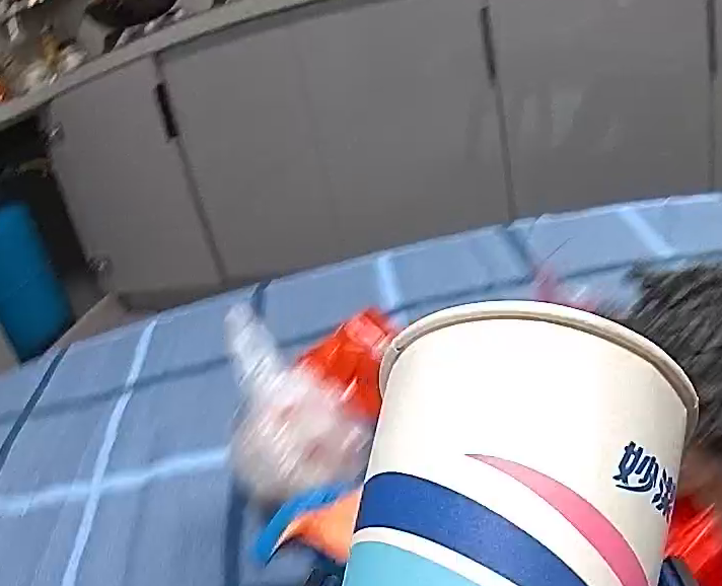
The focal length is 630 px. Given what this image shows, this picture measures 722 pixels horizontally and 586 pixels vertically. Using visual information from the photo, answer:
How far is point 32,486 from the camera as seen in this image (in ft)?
1.22

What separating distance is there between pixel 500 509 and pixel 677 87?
1.21 metres

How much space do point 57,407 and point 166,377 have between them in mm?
105

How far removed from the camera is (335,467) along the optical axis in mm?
257

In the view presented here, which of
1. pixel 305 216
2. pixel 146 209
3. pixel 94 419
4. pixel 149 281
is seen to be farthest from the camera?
pixel 149 281

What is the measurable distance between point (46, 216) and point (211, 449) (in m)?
1.78

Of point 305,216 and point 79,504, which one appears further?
point 305,216

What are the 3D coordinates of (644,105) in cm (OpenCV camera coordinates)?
(52.8, -38.9, 110.6)

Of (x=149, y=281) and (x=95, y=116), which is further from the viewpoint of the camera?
(x=149, y=281)

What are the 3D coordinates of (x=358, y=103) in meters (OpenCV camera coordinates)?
(-0.018, -0.415, 1.337)

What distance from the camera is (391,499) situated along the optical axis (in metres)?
0.10

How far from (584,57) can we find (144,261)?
1304 millimetres

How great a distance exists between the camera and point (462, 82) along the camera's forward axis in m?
1.23

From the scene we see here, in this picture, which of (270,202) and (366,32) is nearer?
(366,32)

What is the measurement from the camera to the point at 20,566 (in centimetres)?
30.4

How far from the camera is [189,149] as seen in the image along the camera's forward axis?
1553mm

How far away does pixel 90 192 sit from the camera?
5.693 feet

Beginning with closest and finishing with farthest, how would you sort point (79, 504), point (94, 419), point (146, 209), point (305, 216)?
point (79, 504) < point (94, 419) < point (305, 216) < point (146, 209)

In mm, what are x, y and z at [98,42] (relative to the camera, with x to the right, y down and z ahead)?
(-936, -896, 1932)

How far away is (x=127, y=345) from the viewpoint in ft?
1.69

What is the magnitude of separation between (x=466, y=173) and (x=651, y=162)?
0.39 meters

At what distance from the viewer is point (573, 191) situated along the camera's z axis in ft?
4.11

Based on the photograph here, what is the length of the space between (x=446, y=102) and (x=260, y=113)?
443mm
